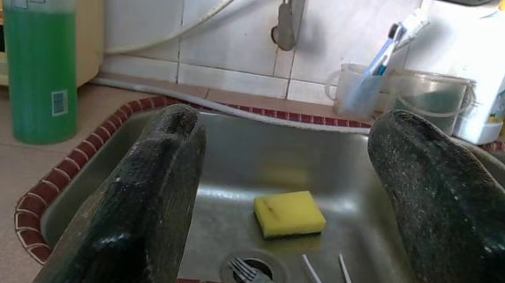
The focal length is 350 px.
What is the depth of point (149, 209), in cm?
6.0
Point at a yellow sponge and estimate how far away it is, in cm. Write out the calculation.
Location: (283, 214)
Edges: (257, 218), (320, 210)
Apparent span = √((320 - 257)² + (218 - 210)²) = 64 px
Actual span ≈ 9.9 cm
Depth = focal length × actual span / apparent span = 350 × 9.9 / 64 = 54.1 cm
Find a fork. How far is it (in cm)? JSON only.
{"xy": [252, 276], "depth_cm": 45.1}
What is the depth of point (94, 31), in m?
0.507
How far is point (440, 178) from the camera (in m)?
0.070
